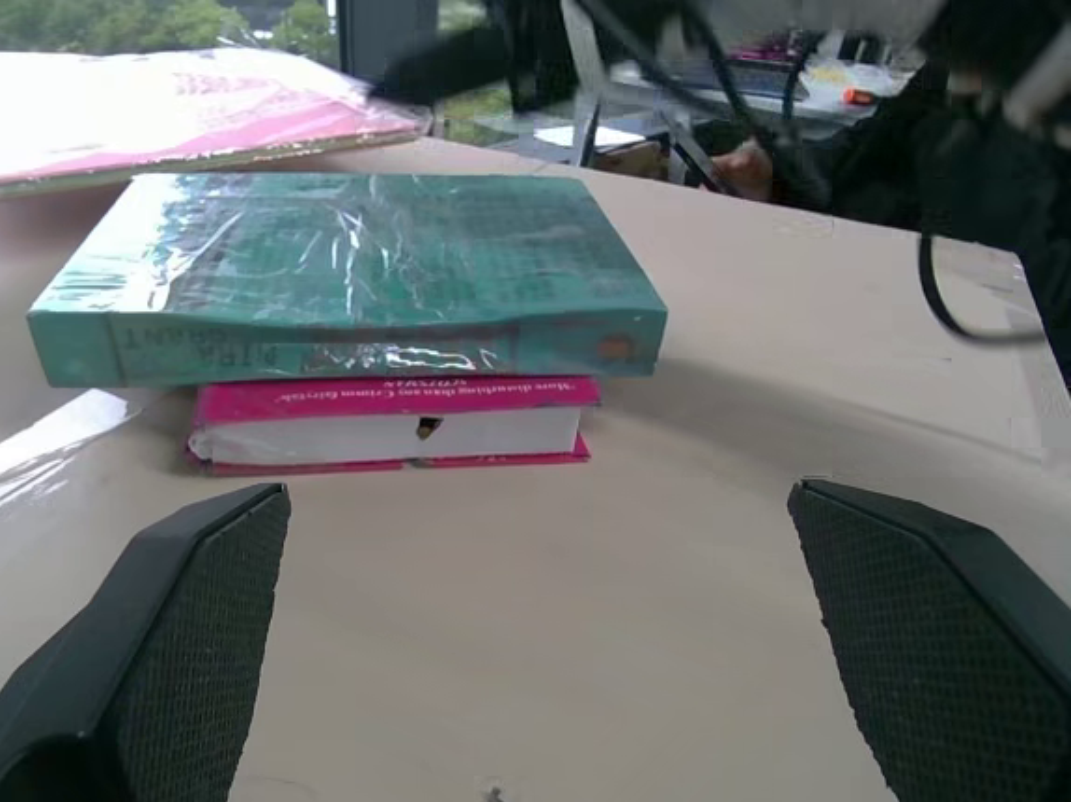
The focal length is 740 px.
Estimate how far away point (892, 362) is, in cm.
40.1
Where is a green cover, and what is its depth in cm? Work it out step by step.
Position in the image: (215, 278)
Opposite edges: (52, 282), (641, 269)
Apparent span = √((641 - 52)² + (282 - 269)²) = 589 px
Physical span ≈ 23.5 cm
Depth = focal length × physical span / apparent span = 740 × 23.5 / 589 = 29.5 cm
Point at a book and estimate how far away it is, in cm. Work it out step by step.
Position in the image: (314, 424)
Opposite edges: (194, 428), (578, 421)
Apparent span = √((578 - 194)² + (428 - 421)²) = 384 px
Physical span ≈ 14.7 cm
Depth = focal length × physical span / apparent span = 740 × 14.7 / 384 = 28.3 cm
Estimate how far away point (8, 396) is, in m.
0.297
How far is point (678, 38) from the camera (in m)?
0.275
